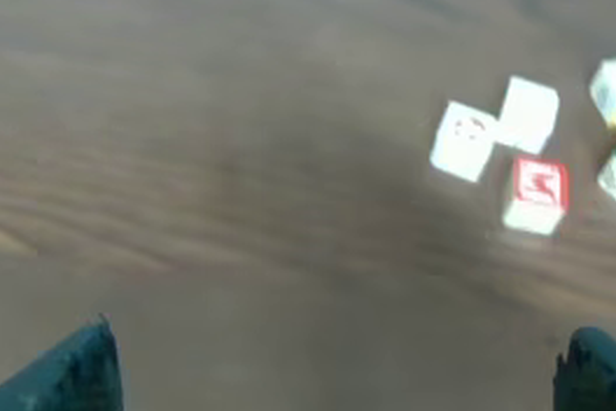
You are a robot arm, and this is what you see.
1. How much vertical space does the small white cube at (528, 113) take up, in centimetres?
Its top is 3.1 centimeters up.
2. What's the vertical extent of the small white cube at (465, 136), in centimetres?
I'd say 3.1 centimeters.
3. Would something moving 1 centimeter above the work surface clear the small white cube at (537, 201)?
No.
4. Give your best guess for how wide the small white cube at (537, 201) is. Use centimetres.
I'd put it at 3.5 centimeters.
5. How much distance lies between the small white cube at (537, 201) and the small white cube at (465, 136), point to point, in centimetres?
About 5.7 centimeters.
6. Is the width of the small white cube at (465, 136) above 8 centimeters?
No.
